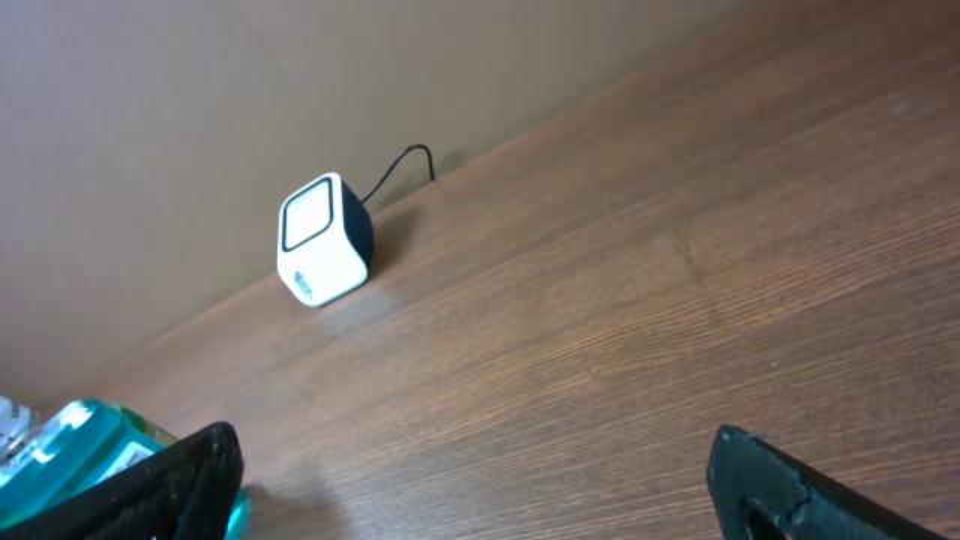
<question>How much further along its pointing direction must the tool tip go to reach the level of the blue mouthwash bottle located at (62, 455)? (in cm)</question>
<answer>Roughly 13.6 centimeters ahead of the tips.</answer>
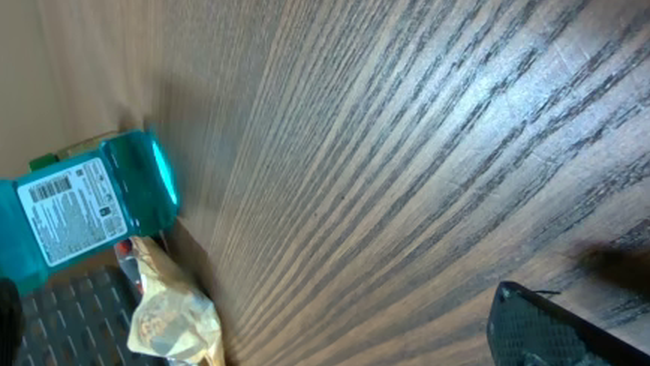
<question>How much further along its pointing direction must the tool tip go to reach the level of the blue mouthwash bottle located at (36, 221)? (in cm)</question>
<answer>Roughly 18.5 centimeters ahead of the tips.</answer>
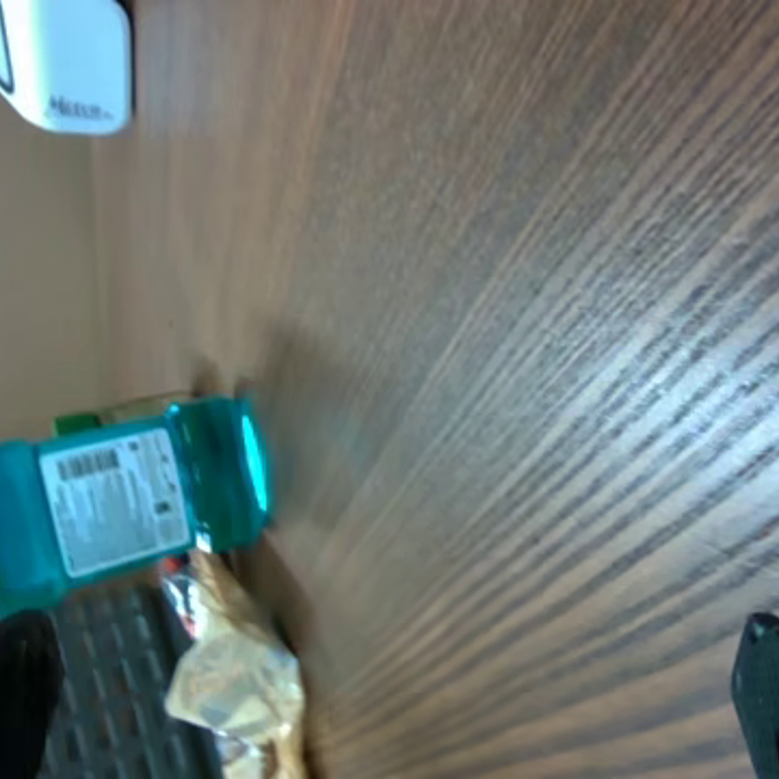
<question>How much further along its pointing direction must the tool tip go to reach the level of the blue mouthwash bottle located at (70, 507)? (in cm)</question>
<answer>Roughly 18.6 centimeters ahead of the tips.</answer>
